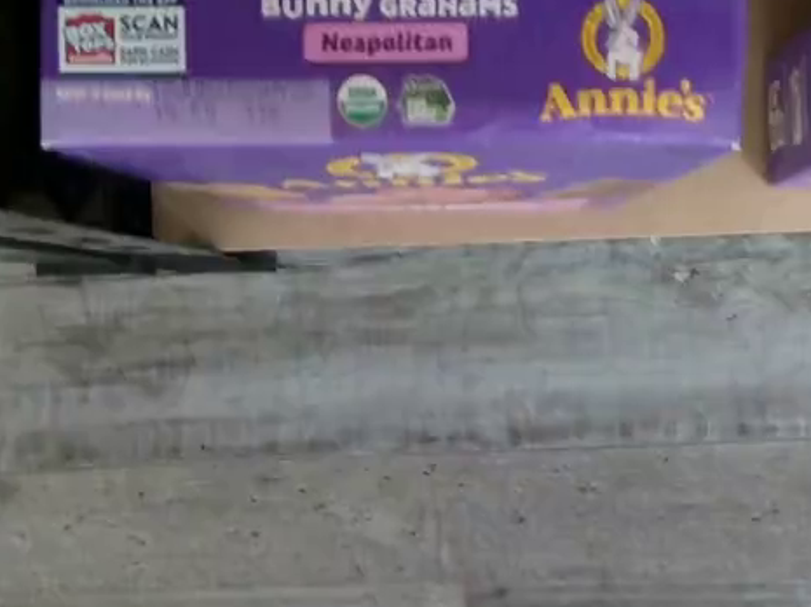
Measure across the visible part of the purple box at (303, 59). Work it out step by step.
True size ≈ 13.5 cm
Opposite edges: (43, 58), (744, 63)
Apparent size = √((744 − 43)² + (63 − 58)²) = 701 px
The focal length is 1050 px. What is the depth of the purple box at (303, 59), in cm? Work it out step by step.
Distance = focal length × true size ÷ apparent size = 1050 × 13.5 ÷ 701 = 20.2 cm
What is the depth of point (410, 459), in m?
0.47
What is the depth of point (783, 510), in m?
0.46
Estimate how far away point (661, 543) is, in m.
0.46
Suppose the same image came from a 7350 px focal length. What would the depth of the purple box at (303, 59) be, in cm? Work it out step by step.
Distance = focal length × true size ÷ apparent size = 7350 × 13.5 ÷ 701 = 141.5 cm
